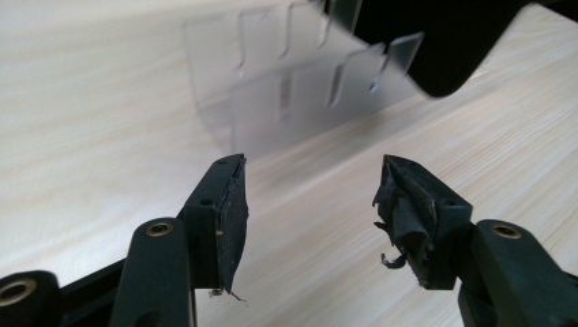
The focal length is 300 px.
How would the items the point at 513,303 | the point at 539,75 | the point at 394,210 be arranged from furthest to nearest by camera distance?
1. the point at 539,75
2. the point at 394,210
3. the point at 513,303

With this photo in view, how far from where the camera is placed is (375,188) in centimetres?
20.9

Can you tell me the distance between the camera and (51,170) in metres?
0.187

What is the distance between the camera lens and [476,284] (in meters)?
0.067

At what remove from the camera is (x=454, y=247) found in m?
0.074

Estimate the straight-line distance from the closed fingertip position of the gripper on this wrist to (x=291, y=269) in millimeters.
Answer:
76

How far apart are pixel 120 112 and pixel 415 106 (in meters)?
0.248

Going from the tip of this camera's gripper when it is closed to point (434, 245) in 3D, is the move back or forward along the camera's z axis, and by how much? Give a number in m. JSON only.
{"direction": "back", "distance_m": 0.039}

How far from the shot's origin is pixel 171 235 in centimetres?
6.8

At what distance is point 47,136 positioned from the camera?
20.2 centimetres

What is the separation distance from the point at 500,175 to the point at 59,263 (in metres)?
0.302

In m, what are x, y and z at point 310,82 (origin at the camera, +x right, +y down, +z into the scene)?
(0.013, -0.049, 0.180)

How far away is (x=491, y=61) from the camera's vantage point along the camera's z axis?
33.9 cm

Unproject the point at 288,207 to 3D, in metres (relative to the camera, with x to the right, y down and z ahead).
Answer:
(-0.001, 0.028, 0.192)

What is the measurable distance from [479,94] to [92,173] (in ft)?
1.127

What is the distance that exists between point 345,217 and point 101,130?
18.2 cm

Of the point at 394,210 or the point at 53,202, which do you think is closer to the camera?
the point at 394,210

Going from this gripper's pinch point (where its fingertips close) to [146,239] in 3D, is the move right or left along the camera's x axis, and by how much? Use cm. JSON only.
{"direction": "left", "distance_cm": 4.2}

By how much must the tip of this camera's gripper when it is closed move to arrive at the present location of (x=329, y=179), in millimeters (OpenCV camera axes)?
(19, 3, 96)

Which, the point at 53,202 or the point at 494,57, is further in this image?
the point at 494,57

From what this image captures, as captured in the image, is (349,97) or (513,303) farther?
(349,97)

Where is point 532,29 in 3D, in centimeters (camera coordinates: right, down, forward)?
(33.9, -18.8, 40.9)

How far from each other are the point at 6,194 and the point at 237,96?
15.1cm

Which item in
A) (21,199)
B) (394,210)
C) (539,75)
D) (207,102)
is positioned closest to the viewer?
(394,210)

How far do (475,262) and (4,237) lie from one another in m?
0.217

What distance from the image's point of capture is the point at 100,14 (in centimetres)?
30.0

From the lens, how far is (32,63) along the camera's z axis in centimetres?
24.4
